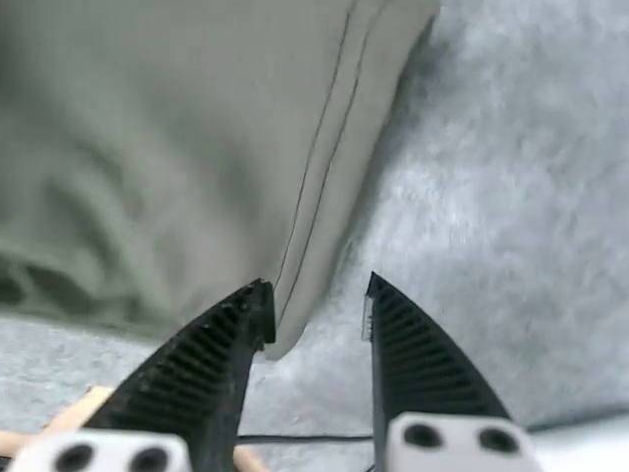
- line length the surface at (623, 210) to the surface at (334, 179) (inches): 4.3
- the surface at (516, 281) range from camera (inches): 7.6
- depth order the surface at (508, 60) vs the surface at (623, 210) - farther: surface at (623, 210)
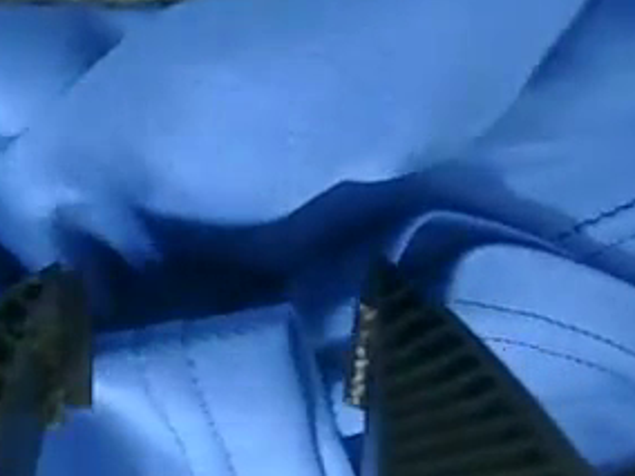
- line length the surface at (215, 278) to the surface at (598, 101) (inches): 2.1
- the surface at (247, 264) range from camera (inches): 5.5
- depth order the surface at (215, 278) vs the surface at (95, 65) - farther: surface at (215, 278)
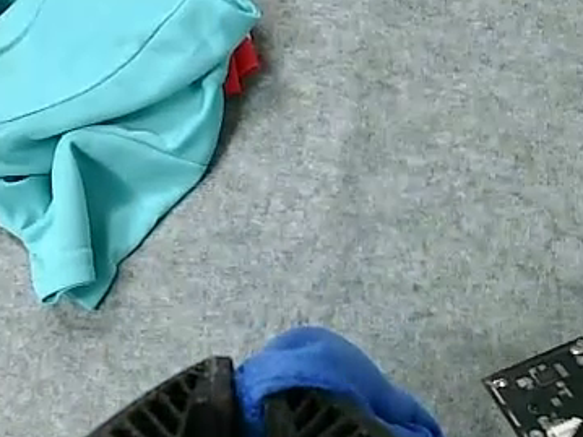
- line length the surface at (249, 395) to the surface at (273, 315) (inches): 9.5
- the surface at (38, 38) range from camera (inches): 15.0
- depth order the surface at (249, 395) vs the surface at (51, 285) - farther: surface at (51, 285)
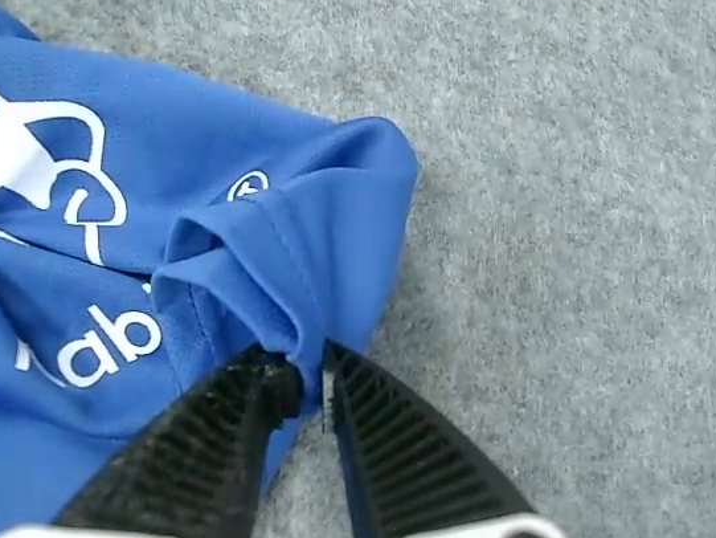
- line length the surface at (361, 404) to the surface at (290, 358) (inches): 0.9
- the surface at (43, 472) range from camera (inches): 6.1
- depth order the surface at (361, 404) vs the surface at (645, 35) - farther: surface at (645, 35)
